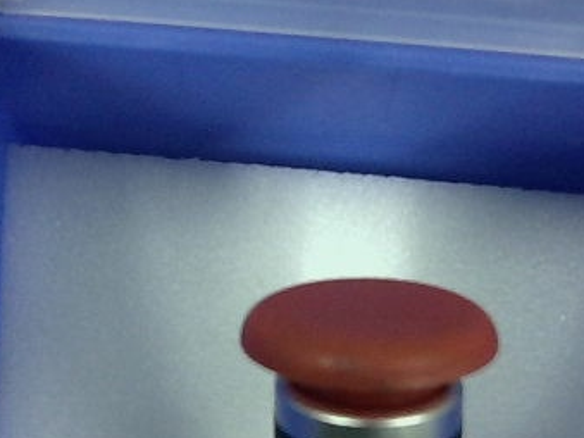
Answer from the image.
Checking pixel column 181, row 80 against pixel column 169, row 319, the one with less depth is pixel column 181, row 80.
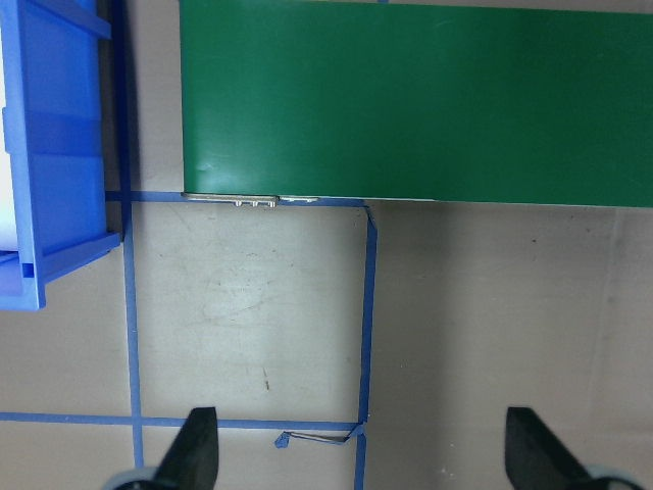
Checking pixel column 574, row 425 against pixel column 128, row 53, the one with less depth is pixel column 128, row 53.
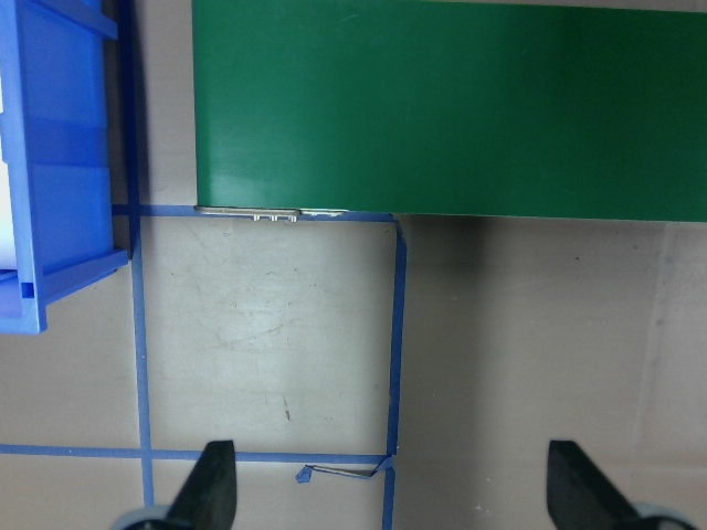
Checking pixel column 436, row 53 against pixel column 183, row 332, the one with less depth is pixel column 436, row 53.
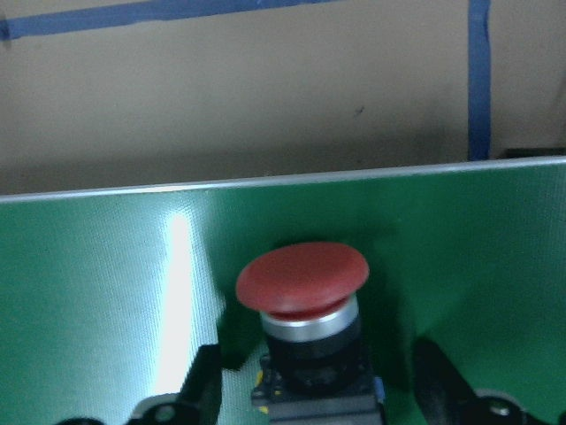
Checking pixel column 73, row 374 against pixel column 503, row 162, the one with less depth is pixel column 503, row 162.
